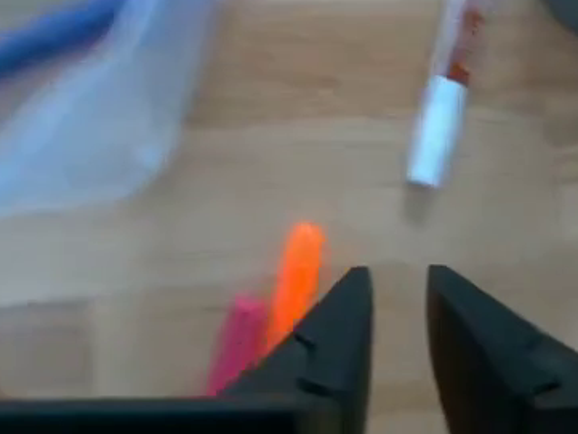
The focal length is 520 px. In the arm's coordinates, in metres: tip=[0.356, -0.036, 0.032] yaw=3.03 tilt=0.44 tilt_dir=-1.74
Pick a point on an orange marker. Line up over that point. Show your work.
Orange marker: at (297, 276)
Where the gripper would land: (384, 272)
Error right in the image ~ -0.025 m
Error up in the image ~ -0.001 m
Image right, in the arm's axes = (cos(yaw), sin(yaw)) = (cos(3.03), sin(3.03)) = (-0.994, 0.111)
Image up, in the arm's axes = (-sin(yaw), cos(yaw)) = (-0.111, -0.994)
Move = error right * image right + error up * image up = -0.025 * (-0.994, 0.111) + (-0.001) * (-0.111, -0.994) = (0.025, -0.002) m
Target = tip + move = (0.356, -0.036) + (0.025, -0.002) = (0.381, -0.038) m
Distance to move = sqrt(0.025**2 + (-0.002)**2) = 0.025 m
Already lined up (within 0.02 m)? 0.025 >= 0.02, so no
